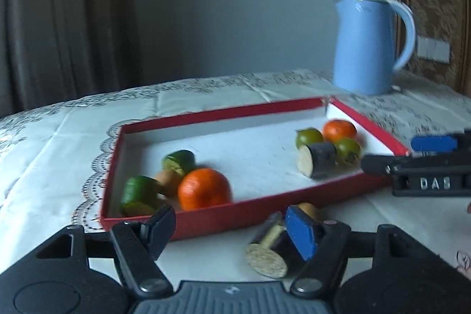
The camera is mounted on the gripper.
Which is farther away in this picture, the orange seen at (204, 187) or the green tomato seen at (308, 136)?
the green tomato

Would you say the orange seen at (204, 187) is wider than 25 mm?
yes

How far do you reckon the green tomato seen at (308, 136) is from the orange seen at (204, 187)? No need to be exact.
151 mm

